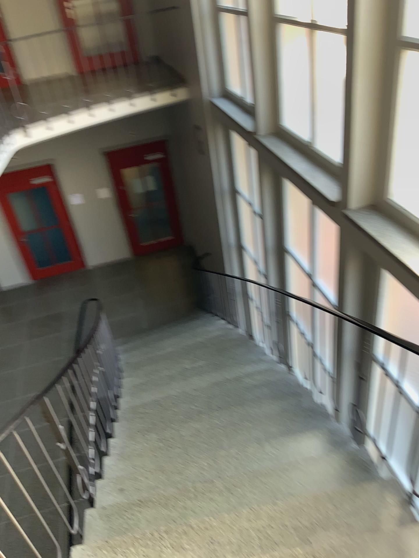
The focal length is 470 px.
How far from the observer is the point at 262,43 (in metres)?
3.74

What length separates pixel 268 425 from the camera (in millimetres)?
3297

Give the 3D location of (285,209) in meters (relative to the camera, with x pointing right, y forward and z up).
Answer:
(0.73, 4.50, 0.66)

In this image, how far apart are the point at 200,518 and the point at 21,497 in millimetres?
909

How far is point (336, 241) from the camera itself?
365 cm

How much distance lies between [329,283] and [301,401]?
1010mm

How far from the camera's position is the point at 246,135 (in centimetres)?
446

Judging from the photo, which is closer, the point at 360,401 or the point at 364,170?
the point at 364,170

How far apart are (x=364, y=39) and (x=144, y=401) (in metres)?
3.38

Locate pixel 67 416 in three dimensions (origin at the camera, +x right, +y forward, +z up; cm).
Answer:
(-80, 260, -78)

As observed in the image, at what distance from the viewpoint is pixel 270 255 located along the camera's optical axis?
4988 millimetres

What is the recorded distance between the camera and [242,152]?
4.90 meters

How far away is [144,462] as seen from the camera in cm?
307

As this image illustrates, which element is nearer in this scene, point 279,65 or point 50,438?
point 50,438

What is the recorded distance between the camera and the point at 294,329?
4.17 metres

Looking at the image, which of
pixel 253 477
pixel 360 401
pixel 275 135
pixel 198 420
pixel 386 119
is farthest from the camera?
pixel 275 135

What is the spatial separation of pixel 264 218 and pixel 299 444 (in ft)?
8.51

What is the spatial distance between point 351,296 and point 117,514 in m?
1.94

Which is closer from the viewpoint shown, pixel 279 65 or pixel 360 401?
pixel 360 401

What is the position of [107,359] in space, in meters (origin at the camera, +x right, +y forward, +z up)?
(-0.90, 4.03, -0.71)

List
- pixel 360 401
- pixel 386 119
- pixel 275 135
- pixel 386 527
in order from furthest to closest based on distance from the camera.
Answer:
pixel 275 135, pixel 360 401, pixel 386 119, pixel 386 527

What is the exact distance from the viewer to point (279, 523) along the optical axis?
7.17 ft

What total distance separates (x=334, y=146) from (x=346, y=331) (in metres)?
1.44
